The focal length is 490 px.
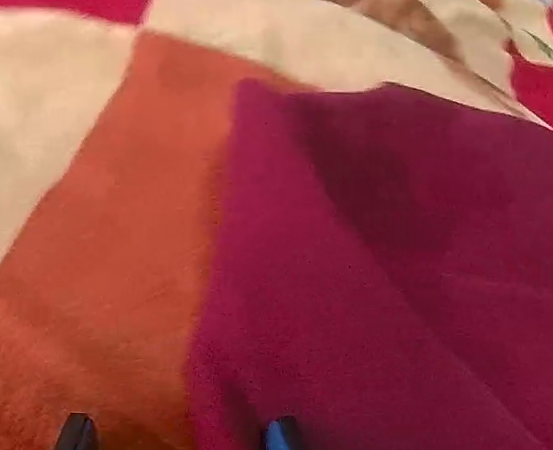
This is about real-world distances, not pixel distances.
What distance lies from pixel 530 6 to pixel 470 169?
0.420 m

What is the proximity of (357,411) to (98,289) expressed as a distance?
0.080m

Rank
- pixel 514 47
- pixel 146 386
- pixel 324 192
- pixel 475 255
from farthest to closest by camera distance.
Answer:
pixel 514 47
pixel 475 255
pixel 324 192
pixel 146 386

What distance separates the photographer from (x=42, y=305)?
0.125 meters

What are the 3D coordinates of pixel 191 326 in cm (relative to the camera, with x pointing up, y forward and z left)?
(-3.0, 14.1, 2.5)

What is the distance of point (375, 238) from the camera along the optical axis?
16.4cm

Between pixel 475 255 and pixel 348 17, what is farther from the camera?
pixel 348 17

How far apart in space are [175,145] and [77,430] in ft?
0.369

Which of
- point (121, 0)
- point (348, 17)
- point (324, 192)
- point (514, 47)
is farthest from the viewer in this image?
point (514, 47)

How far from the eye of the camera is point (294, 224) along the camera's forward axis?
14.3cm

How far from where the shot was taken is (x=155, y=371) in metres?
0.129

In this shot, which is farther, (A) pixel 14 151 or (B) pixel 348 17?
(B) pixel 348 17

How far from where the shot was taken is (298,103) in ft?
0.568

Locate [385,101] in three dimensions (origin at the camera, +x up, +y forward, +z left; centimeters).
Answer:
(4.8, 18.4, -4.3)

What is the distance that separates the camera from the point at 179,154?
6.99 inches

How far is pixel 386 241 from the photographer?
16.6cm

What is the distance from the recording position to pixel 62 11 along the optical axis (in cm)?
19.7

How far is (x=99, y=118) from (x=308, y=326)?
0.111m

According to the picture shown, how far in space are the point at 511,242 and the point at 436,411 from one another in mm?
91

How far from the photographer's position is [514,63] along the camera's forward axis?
0.381 m

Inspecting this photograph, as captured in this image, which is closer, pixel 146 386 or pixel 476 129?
pixel 146 386

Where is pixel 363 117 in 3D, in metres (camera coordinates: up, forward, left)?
(0.041, 0.181, -0.033)
